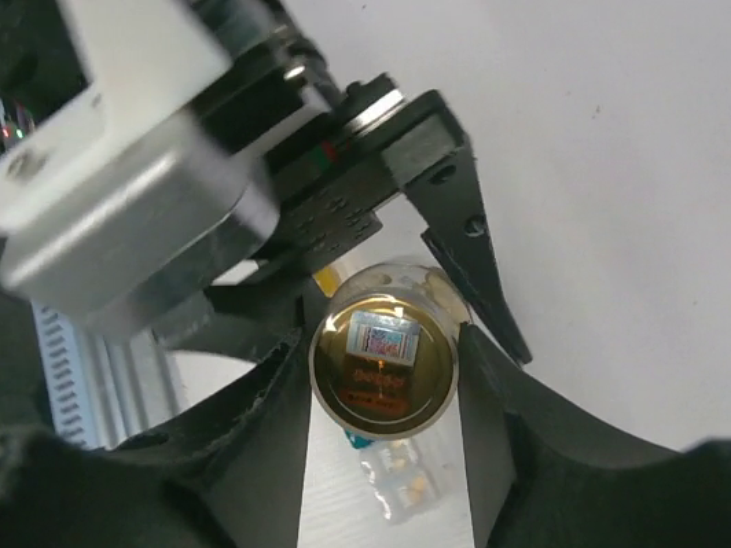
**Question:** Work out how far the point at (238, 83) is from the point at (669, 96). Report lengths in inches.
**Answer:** 17 inches

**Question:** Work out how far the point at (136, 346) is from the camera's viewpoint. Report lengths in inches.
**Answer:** 19 inches

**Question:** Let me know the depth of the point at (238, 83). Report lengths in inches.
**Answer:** 3 inches

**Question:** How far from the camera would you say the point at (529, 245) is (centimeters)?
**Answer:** 42 centimeters

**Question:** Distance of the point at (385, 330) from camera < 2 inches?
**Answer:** No

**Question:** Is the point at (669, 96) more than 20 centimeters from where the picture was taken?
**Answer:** Yes

